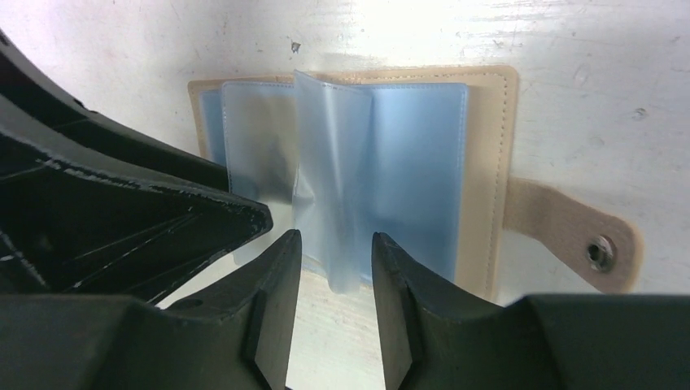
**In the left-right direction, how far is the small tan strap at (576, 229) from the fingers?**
Right 7.9 centimetres.

